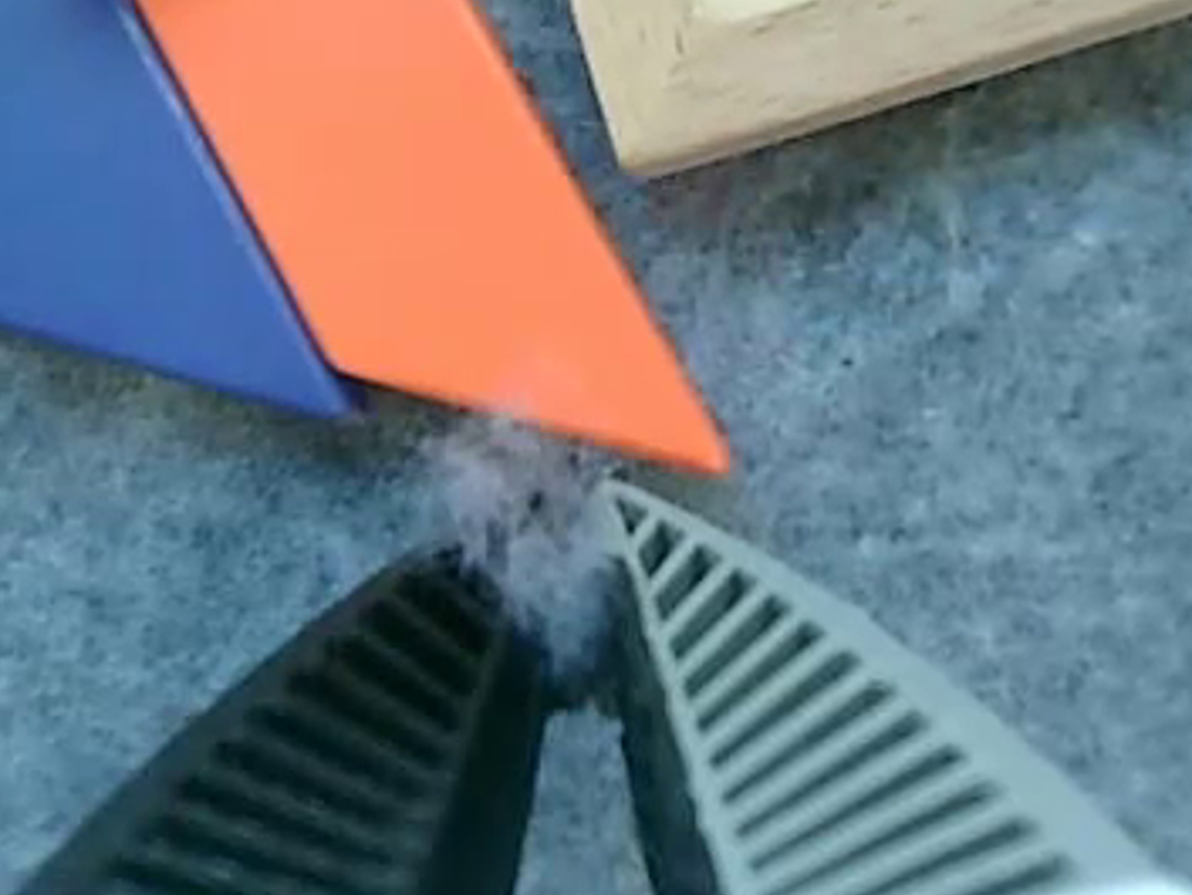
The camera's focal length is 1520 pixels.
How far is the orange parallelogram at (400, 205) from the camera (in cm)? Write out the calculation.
Real size ≈ 2.5 cm
Edge pixels: (280, 275), (540, 125)
Size in the image = √((540 − 280)² + (275 − 125)²) = 300 px
Distance from the camera = focal length × real size / size in the image = 1520 × 2.5 / 300 = 12.7 cm
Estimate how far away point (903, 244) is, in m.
0.132
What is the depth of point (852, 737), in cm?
9.0
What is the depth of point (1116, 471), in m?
0.130
